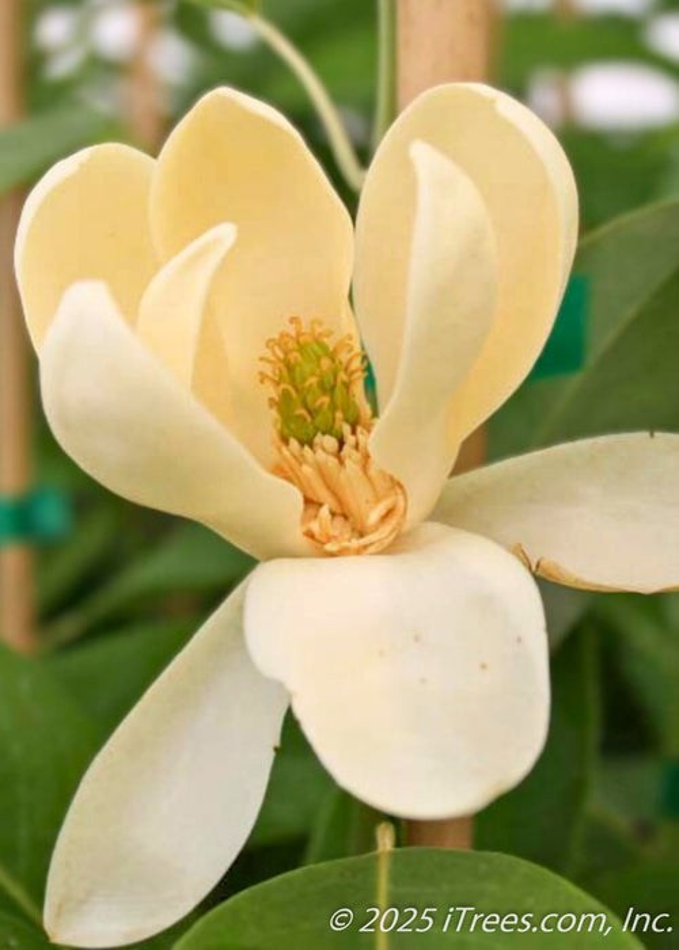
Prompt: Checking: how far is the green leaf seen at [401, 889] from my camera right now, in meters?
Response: 0.271 m

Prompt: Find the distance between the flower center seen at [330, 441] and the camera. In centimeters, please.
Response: 29.3 cm

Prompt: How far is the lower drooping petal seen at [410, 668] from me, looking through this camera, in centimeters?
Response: 25.6 cm

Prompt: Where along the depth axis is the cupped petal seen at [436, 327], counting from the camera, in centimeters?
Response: 26.0 cm

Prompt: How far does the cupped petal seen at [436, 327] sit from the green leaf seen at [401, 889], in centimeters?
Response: 7.0 cm

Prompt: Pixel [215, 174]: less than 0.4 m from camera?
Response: yes

